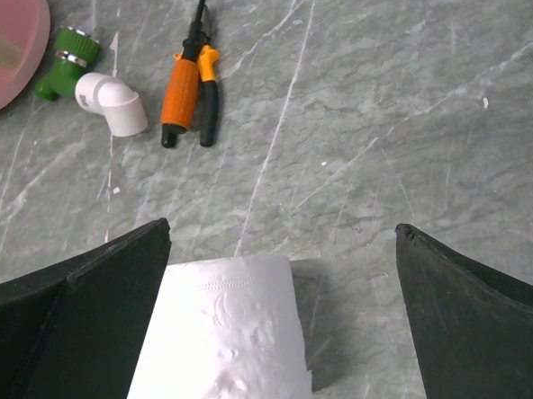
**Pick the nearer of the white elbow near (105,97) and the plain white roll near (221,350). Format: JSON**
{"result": "plain white roll"}

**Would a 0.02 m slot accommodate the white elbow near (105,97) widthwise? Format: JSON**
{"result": false}

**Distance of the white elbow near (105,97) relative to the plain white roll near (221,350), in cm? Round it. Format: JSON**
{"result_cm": 25}

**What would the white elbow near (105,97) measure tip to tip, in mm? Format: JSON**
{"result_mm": 71}

